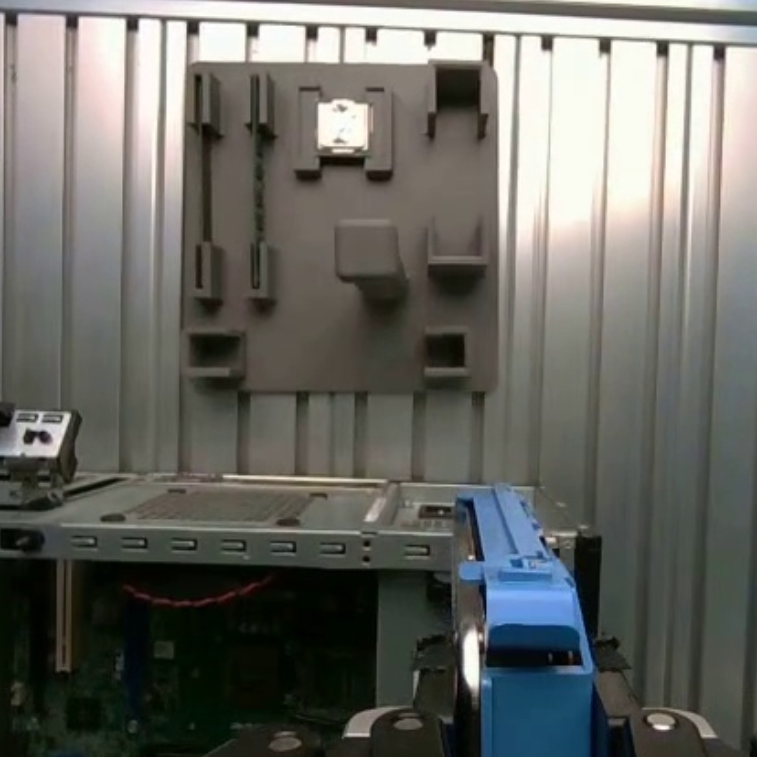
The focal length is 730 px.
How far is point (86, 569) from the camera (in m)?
0.467
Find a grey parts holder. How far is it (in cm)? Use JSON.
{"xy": [339, 181], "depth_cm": 47.8}
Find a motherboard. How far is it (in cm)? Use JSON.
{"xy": [185, 657], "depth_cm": 47.5}
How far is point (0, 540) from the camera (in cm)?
31.6
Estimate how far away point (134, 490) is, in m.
0.413
